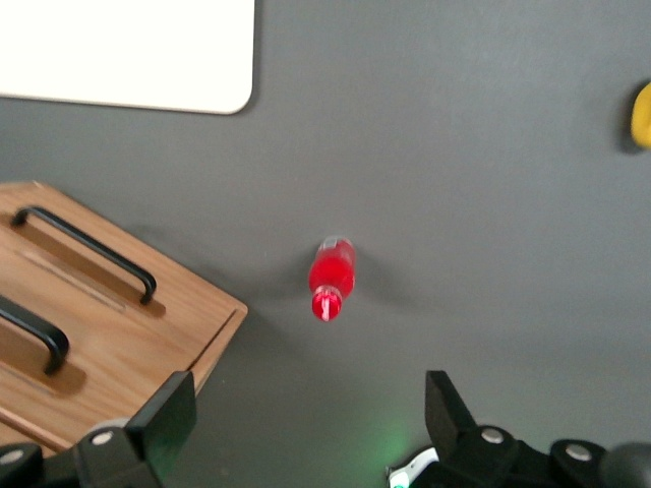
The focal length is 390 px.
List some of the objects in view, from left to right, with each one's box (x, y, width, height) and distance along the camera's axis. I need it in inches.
white board: [0, 0, 254, 114]; 19.0 in
wooden drawer box: [0, 183, 247, 267]; 14.1 in
red bottle: [308, 237, 47, 84]; 16.1 in

